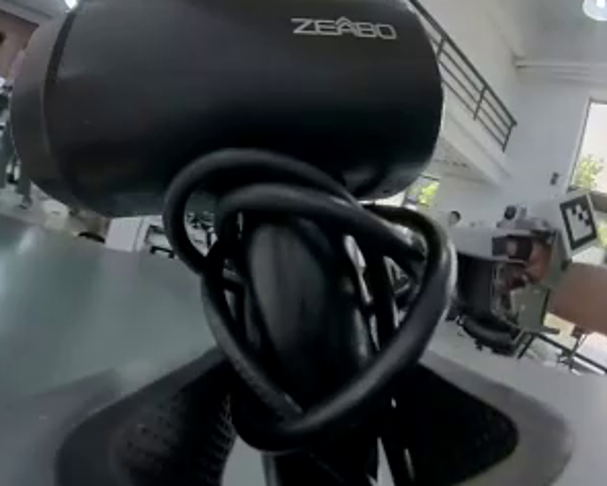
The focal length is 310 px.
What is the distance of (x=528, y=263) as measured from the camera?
0.308 meters

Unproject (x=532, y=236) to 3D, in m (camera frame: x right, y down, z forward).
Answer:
(0.256, 0.001, 0.304)

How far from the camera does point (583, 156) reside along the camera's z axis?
4265mm

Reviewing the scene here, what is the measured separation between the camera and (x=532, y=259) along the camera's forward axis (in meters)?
0.306

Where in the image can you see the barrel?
[230,103]

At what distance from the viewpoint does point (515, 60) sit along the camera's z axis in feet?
15.532

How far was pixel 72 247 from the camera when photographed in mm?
2151

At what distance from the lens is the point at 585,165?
4227mm

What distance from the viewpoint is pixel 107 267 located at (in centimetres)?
214.7

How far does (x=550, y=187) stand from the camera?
14.791 feet
